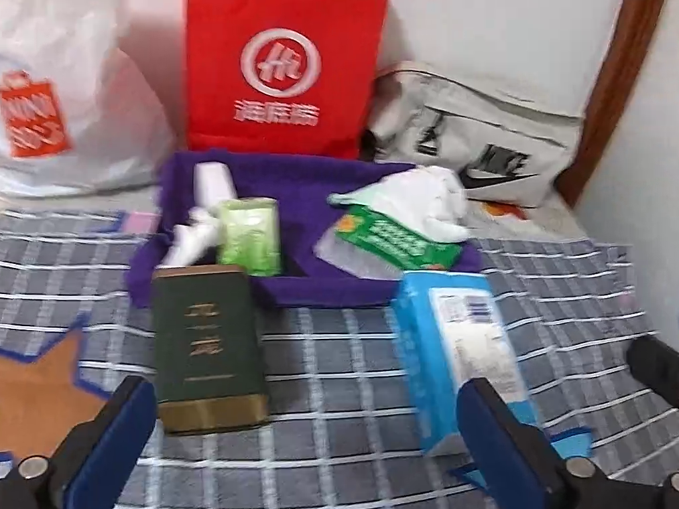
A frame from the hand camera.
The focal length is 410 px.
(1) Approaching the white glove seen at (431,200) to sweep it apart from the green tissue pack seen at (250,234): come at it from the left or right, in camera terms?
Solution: Left.
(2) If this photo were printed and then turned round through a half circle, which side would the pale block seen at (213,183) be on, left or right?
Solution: Right.
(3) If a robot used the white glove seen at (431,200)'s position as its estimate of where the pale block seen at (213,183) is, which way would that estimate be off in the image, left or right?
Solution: Right.
